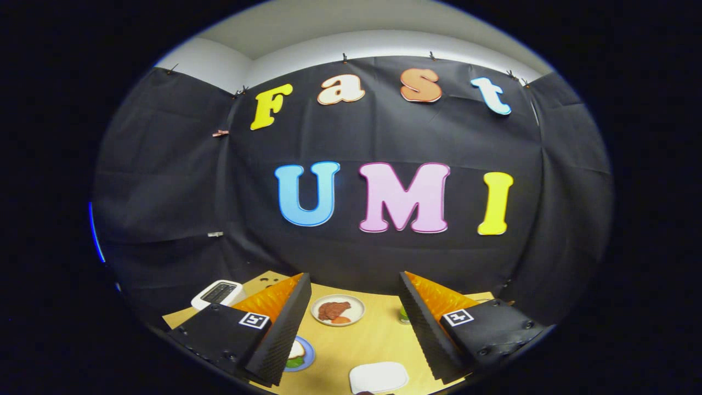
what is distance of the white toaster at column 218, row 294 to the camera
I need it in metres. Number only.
0.374
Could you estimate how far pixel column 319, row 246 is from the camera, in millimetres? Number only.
782
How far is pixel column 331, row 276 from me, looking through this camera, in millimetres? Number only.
781
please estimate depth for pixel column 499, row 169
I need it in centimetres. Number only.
54.7
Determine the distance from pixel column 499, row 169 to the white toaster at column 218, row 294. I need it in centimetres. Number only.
115.4
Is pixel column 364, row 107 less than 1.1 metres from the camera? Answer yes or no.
Yes.
